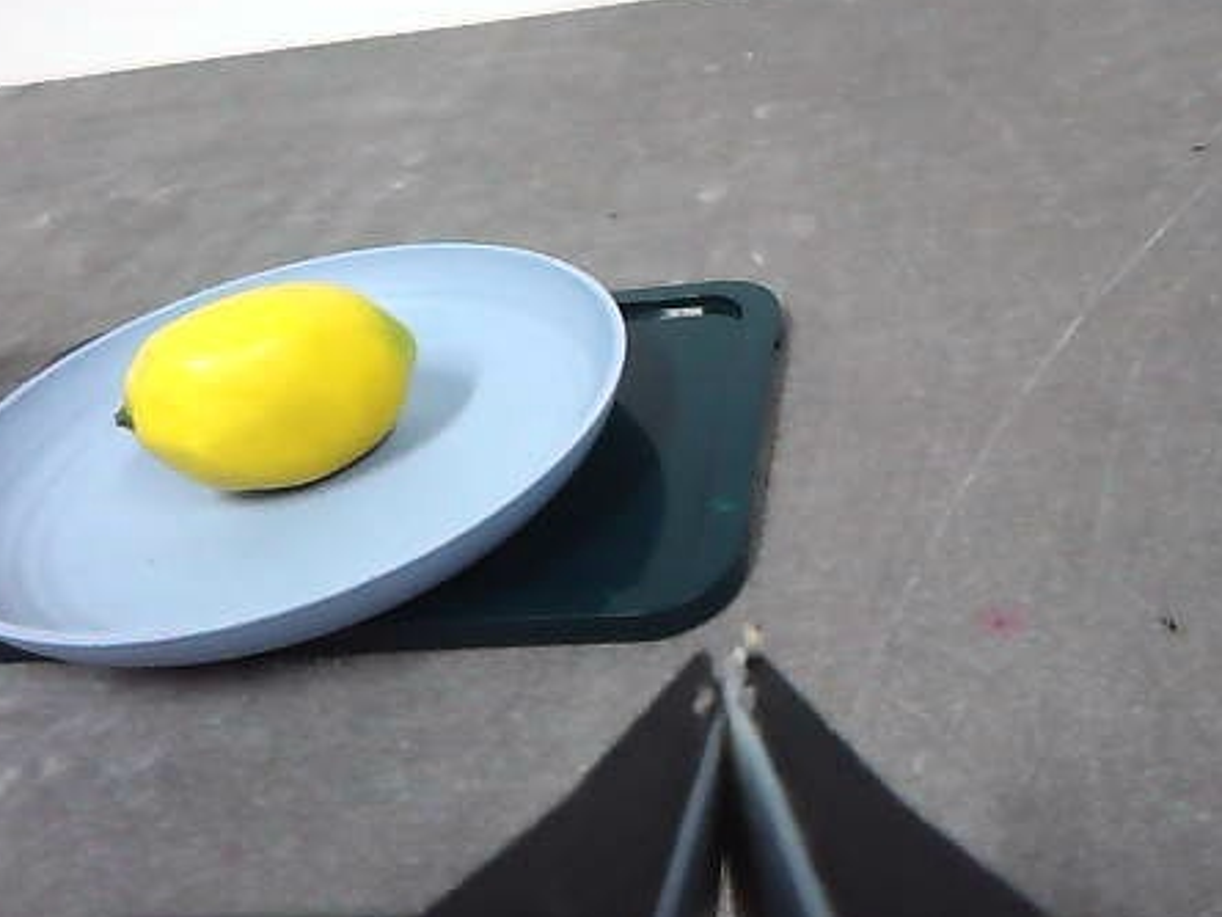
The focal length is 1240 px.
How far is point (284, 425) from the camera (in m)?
0.334
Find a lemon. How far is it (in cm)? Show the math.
Location: (260, 392)
Opposite edges: (266, 287), (266, 488)
Apparent size = 488 - 287 = 201 px
Actual size ≈ 5.6 cm
Distance from the camera = focal length * actual size / apparent size = 1240 * 5.6 / 201 = 34.5 cm
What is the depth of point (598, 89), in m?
0.613
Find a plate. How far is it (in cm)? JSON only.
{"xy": [59, 538], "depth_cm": 35.1}
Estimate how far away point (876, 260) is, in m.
0.432
